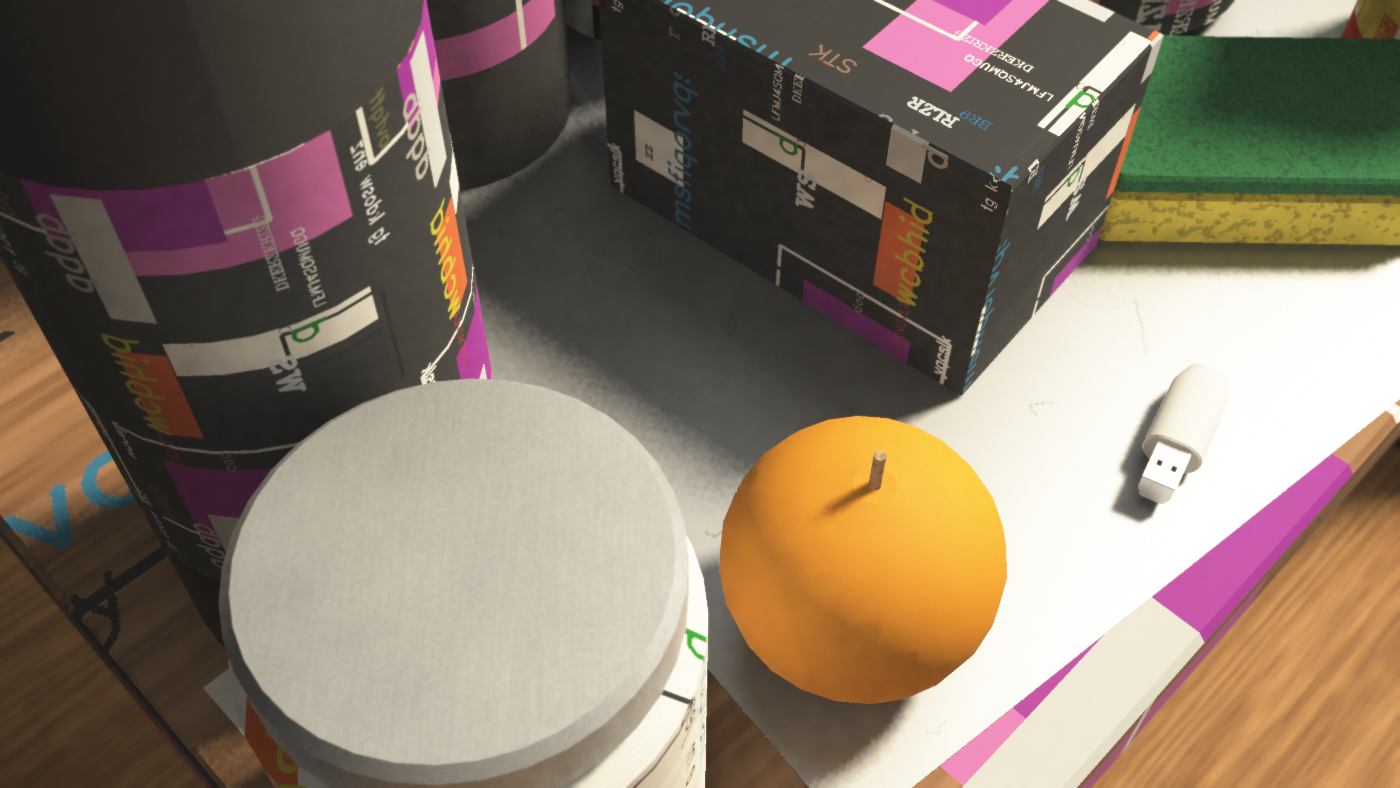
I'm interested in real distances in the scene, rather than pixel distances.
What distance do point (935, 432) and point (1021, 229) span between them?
0.188 ft

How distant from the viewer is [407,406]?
23.3 cm

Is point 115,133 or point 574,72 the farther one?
point 574,72

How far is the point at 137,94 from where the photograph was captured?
7.24 inches

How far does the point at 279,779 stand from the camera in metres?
0.215

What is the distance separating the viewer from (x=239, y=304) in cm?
21.7

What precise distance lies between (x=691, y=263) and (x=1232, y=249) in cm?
14.8

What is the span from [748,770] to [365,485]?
12.0 centimetres

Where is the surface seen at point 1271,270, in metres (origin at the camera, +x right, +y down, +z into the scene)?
(0.154, -0.033, 0.390)

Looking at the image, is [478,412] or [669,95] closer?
[478,412]

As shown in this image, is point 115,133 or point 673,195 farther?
point 673,195

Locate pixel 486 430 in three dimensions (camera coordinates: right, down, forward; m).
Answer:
(-0.034, 0.006, 0.230)

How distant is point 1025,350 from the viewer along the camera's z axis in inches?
14.67

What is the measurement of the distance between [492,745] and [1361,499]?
1.387m

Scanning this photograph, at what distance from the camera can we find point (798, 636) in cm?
28.0

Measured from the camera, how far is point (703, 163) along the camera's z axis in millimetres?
372

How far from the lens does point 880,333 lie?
14.50 inches
